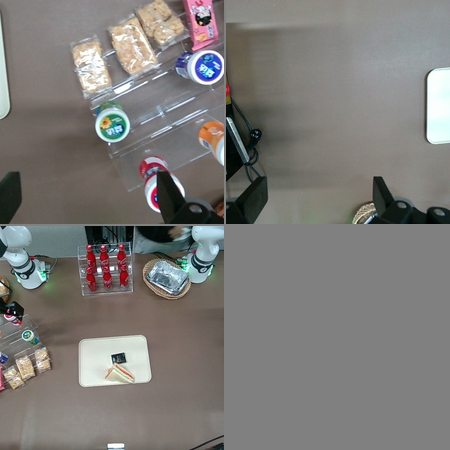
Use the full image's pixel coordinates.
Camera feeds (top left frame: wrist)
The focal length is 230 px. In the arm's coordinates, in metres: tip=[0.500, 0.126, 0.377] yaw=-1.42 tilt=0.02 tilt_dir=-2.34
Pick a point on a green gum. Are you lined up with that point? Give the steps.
Green gum: pixel (112, 122)
Spot straight below the gripper: (99, 95)
Gap right in the image: about 0.023 m
Gap up in the image: about -0.024 m
Image right, in the arm's axes = (cos(yaw), sin(yaw)) = (cos(-1.42), sin(-1.42)) = (0.150, -0.989)
Image up, in the arm's axes = (-sin(yaw), cos(yaw)) = (0.989, 0.150)
Move = gap right * image right + gap up * image up = 0.023 * (0.150, -0.989) + (-0.024) * (0.989, 0.150) = (-0.020, -0.026) m
New position = tip + move = (0.500, 0.126) + (-0.020, -0.026) = (0.480, 0.100) m
Distance to move = sqrt((-0.020)^2 + (-0.026)^2) = 0.033 m
Lined up (within 0.02 m)? 0.033 >= 0.02, so no
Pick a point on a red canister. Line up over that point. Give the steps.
Red canister: pixel (152, 181)
Spot straight below the gripper: (99, 95)
Gap right in the image: about 0.076 m
Gap up in the image: about -0.100 m
Image right, in the arm's axes = (cos(yaw), sin(yaw)) = (cos(-1.42), sin(-1.42)) = (0.150, -0.989)
Image up, in the arm's axes = (-sin(yaw), cos(yaw)) = (0.989, 0.150)
Move = gap right * image right + gap up * image up = 0.076 * (0.150, -0.989) + (-0.100) * (0.989, 0.150) = (-0.088, -0.090) m
New position = tip + move = (0.500, 0.126) + (-0.088, -0.090) = (0.412, 0.036) m
Distance to move = sqrt((-0.088)^2 + (-0.090)^2) = 0.126 m
Lined up before the move (within 0.02 m)? 0.126 >= 0.02, so no
